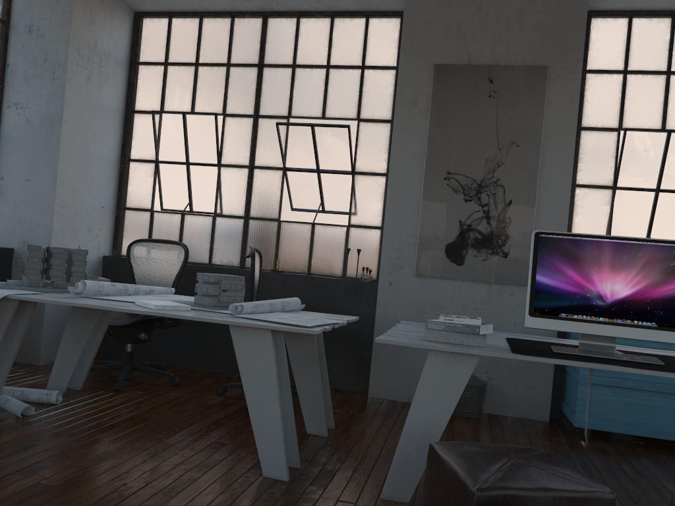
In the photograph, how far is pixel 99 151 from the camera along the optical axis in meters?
5.09

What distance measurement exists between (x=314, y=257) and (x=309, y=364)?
1736 millimetres

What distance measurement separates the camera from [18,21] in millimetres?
4702

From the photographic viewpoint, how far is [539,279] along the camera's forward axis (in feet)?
9.17

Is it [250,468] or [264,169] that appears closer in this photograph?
[250,468]

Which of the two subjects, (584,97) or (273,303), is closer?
(273,303)

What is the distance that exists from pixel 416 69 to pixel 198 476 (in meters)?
3.39

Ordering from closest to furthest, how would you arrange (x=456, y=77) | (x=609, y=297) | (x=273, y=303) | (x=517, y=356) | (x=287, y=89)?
(x=517, y=356) < (x=609, y=297) < (x=273, y=303) < (x=456, y=77) < (x=287, y=89)

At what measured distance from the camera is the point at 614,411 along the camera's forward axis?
12.5ft

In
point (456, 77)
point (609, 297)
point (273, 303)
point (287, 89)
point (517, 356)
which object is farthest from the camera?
point (287, 89)

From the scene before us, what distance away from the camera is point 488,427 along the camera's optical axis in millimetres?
3947

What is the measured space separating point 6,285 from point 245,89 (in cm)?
274

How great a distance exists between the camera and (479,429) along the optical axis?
3.90m

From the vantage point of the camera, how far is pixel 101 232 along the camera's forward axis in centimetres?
522

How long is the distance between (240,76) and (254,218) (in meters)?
1.28

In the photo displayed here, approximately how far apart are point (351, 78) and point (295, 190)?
3.53 feet

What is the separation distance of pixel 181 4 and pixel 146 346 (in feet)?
9.94

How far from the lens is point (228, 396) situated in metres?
4.15

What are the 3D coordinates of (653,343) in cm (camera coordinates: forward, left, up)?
(377, -204, -48)

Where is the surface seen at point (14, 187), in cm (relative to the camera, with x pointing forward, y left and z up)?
(468, 259, 66)

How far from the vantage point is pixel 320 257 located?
5.02 metres

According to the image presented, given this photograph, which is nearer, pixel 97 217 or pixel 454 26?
pixel 454 26

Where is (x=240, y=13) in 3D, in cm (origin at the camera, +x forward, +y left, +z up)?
(518, 86, 227)
